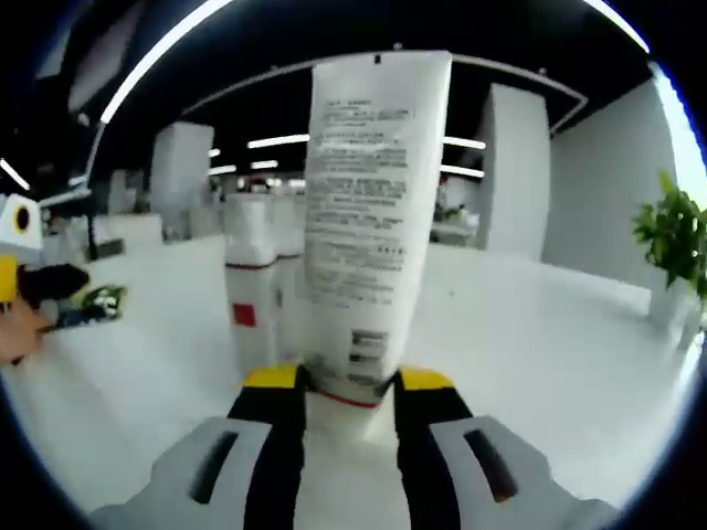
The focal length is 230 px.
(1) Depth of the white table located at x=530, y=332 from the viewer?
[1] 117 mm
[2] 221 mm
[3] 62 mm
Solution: [2] 221 mm
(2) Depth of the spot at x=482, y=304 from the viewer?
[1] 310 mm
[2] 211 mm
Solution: [1] 310 mm
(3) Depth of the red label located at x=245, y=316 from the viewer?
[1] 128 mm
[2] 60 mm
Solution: [1] 128 mm
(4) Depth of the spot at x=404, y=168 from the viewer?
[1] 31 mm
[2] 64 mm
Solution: [2] 64 mm
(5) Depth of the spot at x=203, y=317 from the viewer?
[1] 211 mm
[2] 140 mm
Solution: [1] 211 mm
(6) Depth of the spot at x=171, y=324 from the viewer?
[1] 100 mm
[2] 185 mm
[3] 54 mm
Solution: [2] 185 mm
